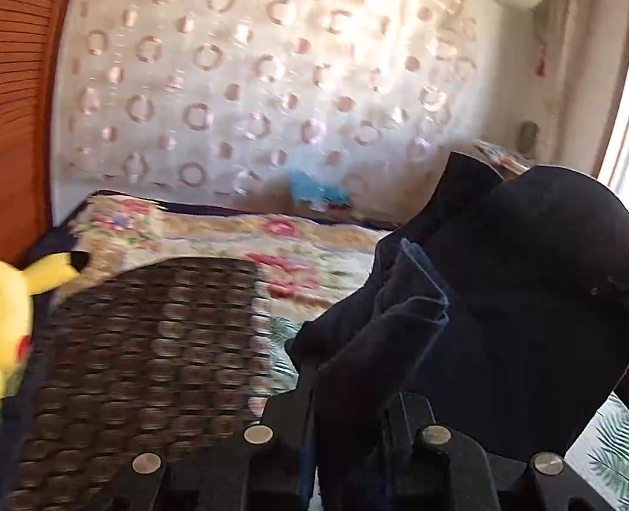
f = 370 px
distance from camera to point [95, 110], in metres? 1.609 metres
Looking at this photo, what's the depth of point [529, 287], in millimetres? 179 millimetres
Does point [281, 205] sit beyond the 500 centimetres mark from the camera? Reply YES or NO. NO
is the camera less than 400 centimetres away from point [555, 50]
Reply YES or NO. YES
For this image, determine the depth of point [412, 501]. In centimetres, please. 6.2 centimetres
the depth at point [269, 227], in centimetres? 130.7 centimetres
